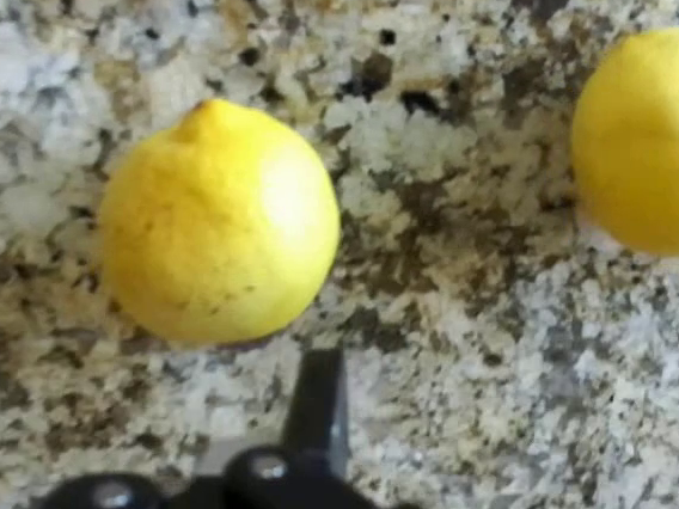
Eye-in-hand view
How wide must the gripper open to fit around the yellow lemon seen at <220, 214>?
approximately 6.5 centimeters
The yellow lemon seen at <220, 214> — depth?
approximately 21.7 centimeters
